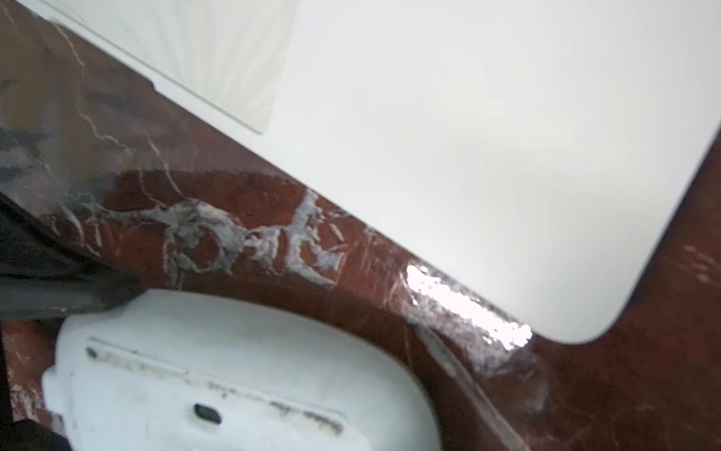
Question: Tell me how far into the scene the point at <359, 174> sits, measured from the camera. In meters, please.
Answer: It's about 0.103 meters away.

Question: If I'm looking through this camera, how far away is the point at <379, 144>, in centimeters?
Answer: Approximately 9.9 centimeters.

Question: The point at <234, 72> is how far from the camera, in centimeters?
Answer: Maybe 12.3 centimeters.

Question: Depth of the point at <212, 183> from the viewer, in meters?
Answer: Somewhere near 0.146 meters.

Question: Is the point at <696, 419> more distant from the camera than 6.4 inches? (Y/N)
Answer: N

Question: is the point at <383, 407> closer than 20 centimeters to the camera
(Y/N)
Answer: Y

